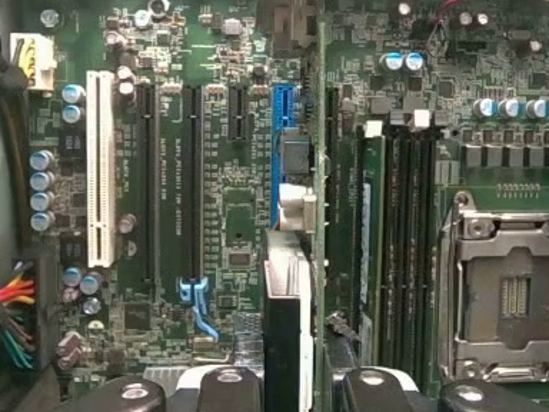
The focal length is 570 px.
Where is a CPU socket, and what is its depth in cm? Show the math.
Location: (515, 275)
Edge pixels: (512, 381), (515, 214)
Size in the image = √((515 − 512)² + (381 − 214)²) = 167 px
Physical size ≈ 8.2 cm
Distance from the camera = focal length × physical size ÷ size in the image = 570 × 8.2 ÷ 167 = 28.0 cm
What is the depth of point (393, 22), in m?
0.26
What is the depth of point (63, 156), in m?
0.25
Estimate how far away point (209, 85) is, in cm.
25.8
